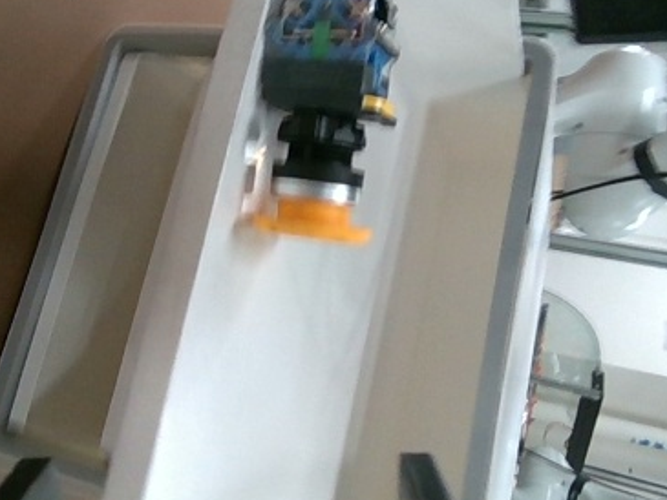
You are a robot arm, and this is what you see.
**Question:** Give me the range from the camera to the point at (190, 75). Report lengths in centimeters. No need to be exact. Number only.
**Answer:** 45

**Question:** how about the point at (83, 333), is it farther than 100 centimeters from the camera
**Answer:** no

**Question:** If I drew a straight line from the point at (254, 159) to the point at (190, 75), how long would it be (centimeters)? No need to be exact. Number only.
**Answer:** 21

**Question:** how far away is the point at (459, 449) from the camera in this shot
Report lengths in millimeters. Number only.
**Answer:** 348

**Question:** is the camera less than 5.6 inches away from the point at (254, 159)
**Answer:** no

